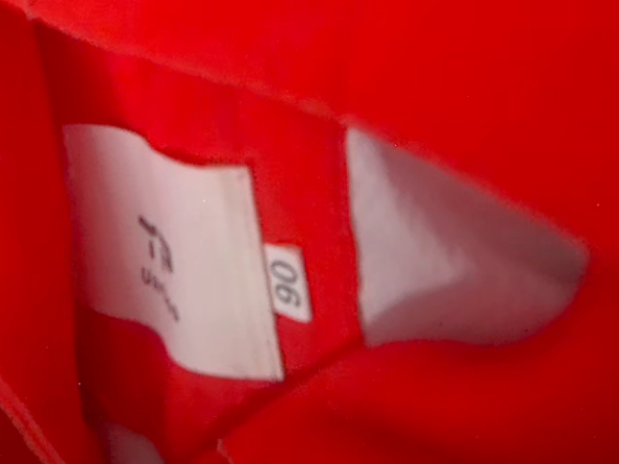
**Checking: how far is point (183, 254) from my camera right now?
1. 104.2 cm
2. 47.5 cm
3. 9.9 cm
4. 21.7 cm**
3

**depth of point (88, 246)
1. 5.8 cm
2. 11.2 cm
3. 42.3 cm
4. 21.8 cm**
2

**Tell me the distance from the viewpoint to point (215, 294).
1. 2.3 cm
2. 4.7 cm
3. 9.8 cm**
3

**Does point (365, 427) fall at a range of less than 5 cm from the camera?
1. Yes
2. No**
2

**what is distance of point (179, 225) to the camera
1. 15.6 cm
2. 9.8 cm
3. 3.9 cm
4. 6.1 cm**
2

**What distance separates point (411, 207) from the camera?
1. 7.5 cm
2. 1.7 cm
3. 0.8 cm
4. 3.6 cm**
1

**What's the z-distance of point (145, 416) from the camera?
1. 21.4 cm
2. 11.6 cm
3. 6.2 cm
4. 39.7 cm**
2

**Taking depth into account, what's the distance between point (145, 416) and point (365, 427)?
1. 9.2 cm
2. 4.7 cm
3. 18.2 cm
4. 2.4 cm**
2

